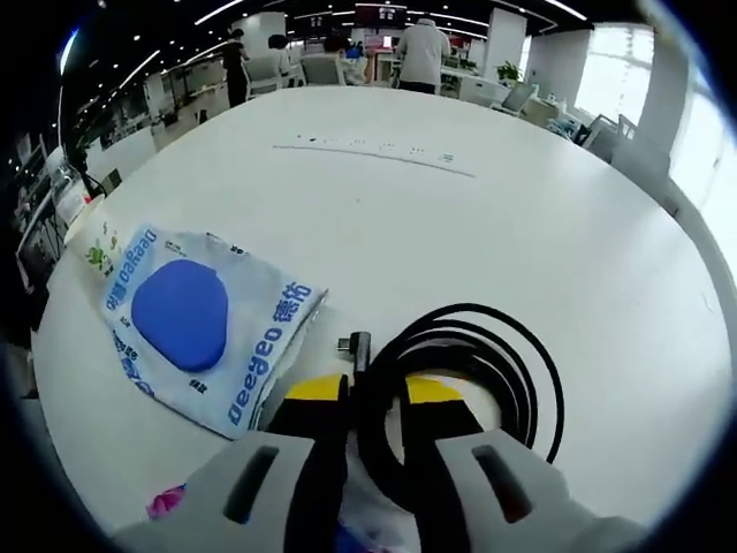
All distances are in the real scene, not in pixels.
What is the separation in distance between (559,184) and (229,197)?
468 millimetres

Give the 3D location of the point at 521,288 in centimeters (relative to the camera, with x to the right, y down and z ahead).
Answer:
(11.4, 1.3, 16.3)

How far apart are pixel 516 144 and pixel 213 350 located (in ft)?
1.833

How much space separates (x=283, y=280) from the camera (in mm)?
146

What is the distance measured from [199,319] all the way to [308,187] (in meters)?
0.169

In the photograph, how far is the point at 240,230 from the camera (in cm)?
19.5

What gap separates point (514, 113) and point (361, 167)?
8.536 ft

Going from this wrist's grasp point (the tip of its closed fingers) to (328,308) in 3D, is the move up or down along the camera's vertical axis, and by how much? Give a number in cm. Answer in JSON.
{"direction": "up", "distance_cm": 3.2}

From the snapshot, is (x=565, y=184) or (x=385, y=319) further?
(x=565, y=184)

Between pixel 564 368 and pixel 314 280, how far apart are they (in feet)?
0.618

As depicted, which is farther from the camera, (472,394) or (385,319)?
(385,319)

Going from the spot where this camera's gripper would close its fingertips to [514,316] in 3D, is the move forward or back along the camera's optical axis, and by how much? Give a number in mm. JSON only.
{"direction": "forward", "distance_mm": 20}

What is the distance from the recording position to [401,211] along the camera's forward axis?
0.214 metres

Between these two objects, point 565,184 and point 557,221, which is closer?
point 557,221

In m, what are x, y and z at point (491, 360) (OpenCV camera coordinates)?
(0.068, 0.051, 0.122)

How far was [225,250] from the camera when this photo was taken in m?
0.161

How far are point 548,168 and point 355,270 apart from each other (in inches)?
16.13

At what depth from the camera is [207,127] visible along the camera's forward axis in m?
0.471

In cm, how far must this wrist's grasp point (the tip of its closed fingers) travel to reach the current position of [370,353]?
1.9

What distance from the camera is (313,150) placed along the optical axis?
11.76 inches

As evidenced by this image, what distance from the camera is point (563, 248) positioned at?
0.195 m

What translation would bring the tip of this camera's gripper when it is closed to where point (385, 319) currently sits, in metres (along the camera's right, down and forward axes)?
(-0.004, -0.026, 0.019)

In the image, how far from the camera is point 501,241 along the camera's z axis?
0.195 metres

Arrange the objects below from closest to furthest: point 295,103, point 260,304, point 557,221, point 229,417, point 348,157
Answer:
point 229,417, point 260,304, point 557,221, point 348,157, point 295,103

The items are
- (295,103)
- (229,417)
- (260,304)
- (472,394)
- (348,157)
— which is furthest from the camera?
(295,103)

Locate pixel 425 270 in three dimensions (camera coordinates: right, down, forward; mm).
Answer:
(37, -1, 172)

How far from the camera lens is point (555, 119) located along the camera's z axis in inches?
65.77
